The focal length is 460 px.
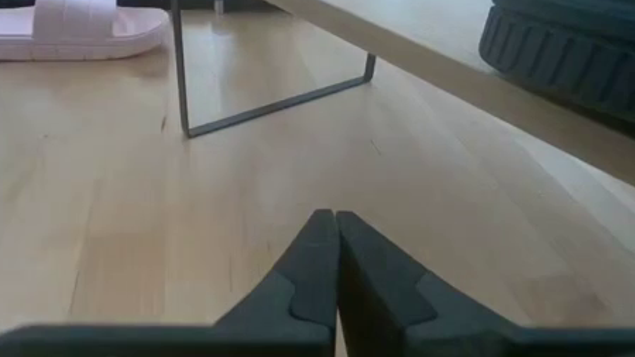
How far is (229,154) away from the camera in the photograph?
34.6 cm

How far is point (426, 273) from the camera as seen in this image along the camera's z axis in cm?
7.6

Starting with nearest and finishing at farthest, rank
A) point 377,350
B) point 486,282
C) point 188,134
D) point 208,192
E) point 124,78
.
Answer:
point 377,350 < point 486,282 < point 208,192 < point 188,134 < point 124,78

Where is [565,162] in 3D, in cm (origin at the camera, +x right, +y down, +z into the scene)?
(19.7, -1.3, 37.4)

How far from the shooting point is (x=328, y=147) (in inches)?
14.35

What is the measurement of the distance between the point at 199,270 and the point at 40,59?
32.4cm

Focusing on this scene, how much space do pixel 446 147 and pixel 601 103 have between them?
26.6 cm

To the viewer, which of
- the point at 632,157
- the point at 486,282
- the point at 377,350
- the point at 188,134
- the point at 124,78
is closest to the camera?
the point at 377,350

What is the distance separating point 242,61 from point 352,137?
0.547 feet

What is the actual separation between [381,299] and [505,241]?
255 millimetres

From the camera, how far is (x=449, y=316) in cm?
6.2

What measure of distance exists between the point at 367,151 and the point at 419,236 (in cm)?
9.3

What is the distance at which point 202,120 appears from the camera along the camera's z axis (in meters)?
0.38

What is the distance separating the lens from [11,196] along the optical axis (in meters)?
0.29

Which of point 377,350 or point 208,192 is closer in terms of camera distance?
point 377,350

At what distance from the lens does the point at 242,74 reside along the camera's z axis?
1.480ft

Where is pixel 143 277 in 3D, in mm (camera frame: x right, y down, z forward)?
(-96, 54, 250)

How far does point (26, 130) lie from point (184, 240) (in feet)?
0.59

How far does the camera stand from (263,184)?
1.054 ft

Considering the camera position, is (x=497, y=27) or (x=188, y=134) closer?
(x=497, y=27)

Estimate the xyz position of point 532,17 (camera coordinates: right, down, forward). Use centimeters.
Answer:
(5.8, -4.3, 12.5)

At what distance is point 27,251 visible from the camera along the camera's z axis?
25.5 centimetres

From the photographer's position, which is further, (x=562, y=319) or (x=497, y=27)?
(x=562, y=319)
